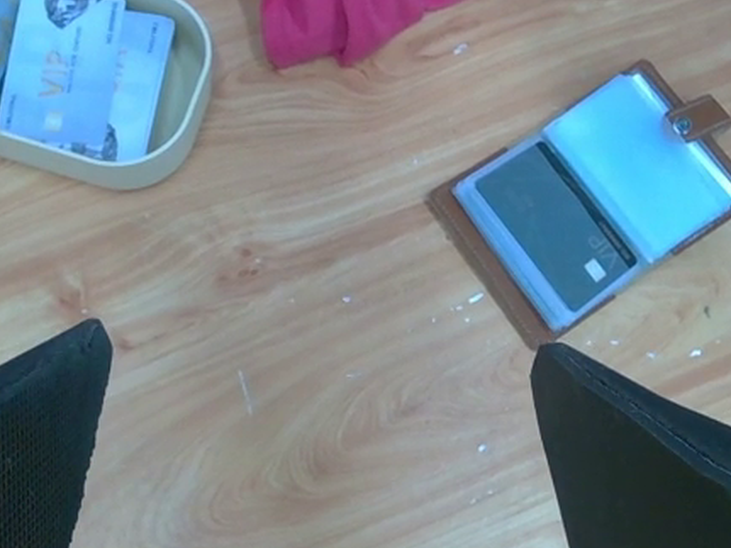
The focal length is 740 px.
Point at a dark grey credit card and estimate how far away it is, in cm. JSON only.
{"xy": [577, 251], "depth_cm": 39.2}
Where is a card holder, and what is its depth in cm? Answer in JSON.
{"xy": [697, 119], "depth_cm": 40.4}
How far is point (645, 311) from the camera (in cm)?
40.3
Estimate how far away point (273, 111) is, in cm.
41.4
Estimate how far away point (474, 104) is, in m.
0.428
